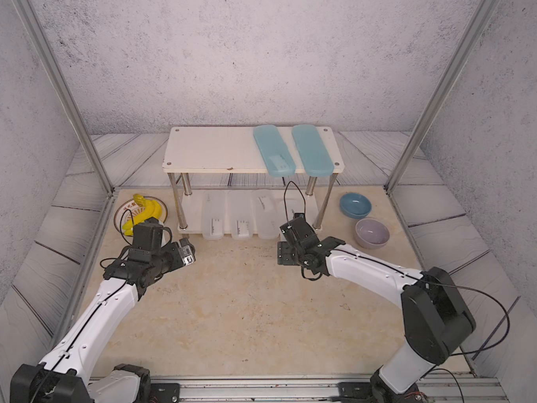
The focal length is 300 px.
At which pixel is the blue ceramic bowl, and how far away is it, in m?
(354, 205), 1.148 m
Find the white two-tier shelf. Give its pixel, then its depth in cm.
(222, 186), 127.2 cm
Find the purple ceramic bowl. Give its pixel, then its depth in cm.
(371, 234), 105.1 cm
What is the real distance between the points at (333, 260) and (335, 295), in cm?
38.0
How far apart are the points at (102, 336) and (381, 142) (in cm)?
110.2
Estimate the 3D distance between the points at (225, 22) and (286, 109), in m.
0.330
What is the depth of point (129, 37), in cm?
84.1
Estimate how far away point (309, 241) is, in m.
0.712
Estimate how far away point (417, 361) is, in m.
0.530
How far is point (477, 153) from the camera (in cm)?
83.4
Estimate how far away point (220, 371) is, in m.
0.793
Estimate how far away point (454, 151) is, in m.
0.919
